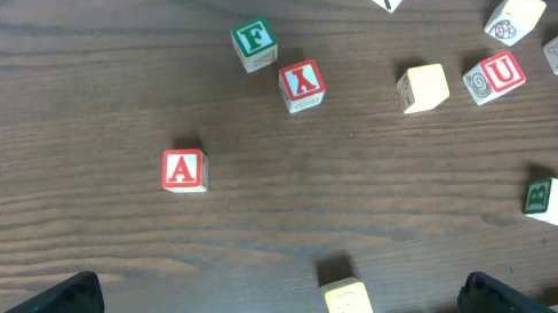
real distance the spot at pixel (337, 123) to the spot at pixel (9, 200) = 290 millimeters
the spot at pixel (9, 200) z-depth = 312 millimeters
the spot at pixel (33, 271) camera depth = 301 millimeters
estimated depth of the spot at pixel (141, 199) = 314 millimeters
